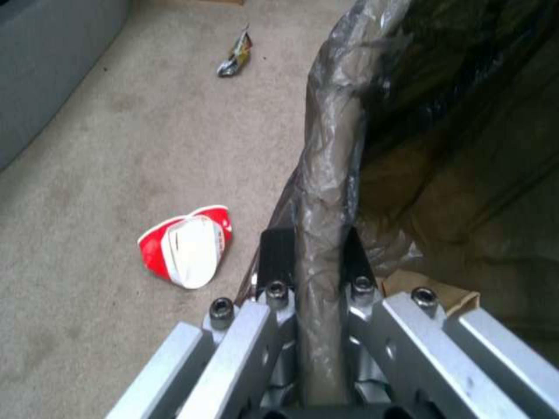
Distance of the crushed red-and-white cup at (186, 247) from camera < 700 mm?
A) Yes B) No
A)
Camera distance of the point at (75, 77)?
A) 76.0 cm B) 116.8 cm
A)
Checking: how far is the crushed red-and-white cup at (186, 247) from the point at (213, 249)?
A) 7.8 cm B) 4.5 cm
B)
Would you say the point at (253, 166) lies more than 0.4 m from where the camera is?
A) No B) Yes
B)
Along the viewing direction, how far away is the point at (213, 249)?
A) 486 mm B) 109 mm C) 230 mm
A)
